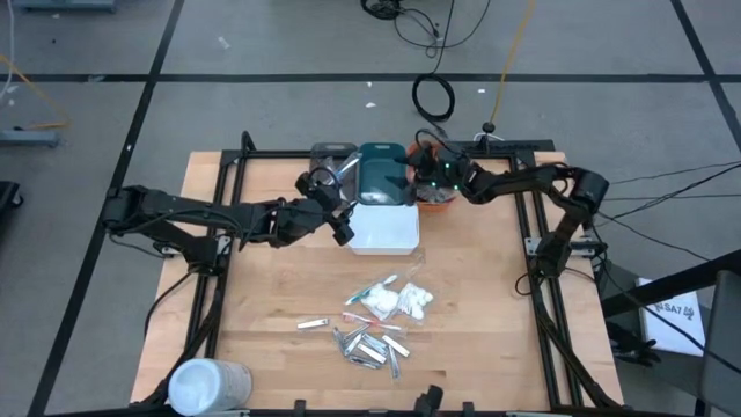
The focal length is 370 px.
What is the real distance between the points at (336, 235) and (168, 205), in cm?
33.5
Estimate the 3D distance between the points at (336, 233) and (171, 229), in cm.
36.1
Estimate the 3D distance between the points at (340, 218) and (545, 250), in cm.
50.5
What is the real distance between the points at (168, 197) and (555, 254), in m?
0.853
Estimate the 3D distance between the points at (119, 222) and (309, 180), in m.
0.366
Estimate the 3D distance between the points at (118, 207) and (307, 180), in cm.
35.9
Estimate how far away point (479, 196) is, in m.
0.878
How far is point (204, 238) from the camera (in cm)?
90.9
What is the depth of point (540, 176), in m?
0.727
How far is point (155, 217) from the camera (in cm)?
66.7
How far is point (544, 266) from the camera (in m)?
0.920
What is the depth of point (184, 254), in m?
0.883
